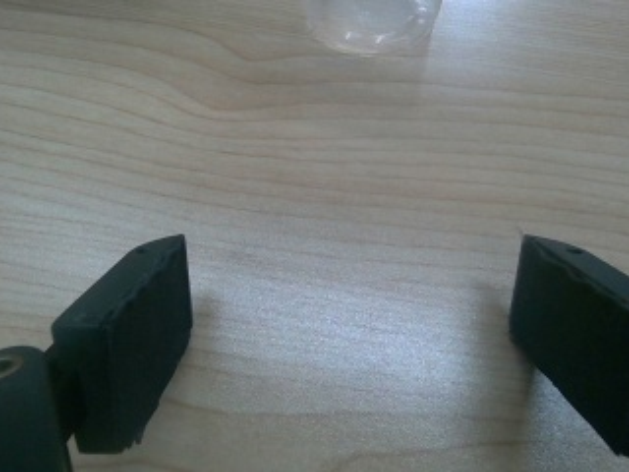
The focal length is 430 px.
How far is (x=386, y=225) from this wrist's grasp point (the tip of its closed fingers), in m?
0.01

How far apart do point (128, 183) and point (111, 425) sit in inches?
3.11

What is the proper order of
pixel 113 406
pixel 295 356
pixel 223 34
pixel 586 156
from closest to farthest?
1. pixel 113 406
2. pixel 295 356
3. pixel 586 156
4. pixel 223 34

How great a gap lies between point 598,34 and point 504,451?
0.15 m

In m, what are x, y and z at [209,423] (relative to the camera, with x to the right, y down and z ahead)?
(-0.023, 0.041, 0.093)

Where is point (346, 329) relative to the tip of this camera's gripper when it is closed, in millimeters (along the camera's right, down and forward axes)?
(-1, 16, -9)

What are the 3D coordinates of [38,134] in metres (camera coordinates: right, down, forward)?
(-0.087, -0.032, 0.133)

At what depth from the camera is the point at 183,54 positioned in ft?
0.50

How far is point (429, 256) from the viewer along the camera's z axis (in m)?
0.11

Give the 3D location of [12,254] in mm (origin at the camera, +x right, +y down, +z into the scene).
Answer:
(-81, 5, 113)

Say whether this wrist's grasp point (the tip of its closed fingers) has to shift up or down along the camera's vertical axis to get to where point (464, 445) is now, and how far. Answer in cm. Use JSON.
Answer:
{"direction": "down", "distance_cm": 3.8}

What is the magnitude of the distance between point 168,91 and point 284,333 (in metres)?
0.09

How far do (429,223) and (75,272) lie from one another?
0.10 m

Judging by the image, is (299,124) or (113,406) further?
(299,124)

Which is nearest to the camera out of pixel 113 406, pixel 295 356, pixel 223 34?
pixel 113 406

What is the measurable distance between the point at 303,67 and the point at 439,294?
0.09m

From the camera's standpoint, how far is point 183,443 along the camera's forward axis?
9.1 cm

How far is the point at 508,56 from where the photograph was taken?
0.15m

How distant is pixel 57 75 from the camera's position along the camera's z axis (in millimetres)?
146

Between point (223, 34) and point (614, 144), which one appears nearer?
point (614, 144)

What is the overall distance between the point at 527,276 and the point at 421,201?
4.3 centimetres

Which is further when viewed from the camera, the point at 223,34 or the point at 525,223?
the point at 223,34

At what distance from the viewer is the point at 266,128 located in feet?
0.44

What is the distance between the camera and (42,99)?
5.55 inches

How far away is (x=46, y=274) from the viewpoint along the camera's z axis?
0.11 m

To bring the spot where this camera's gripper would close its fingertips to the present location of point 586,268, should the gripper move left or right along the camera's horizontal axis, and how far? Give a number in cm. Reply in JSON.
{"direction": "right", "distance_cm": 3.7}

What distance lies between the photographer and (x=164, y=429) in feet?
0.30
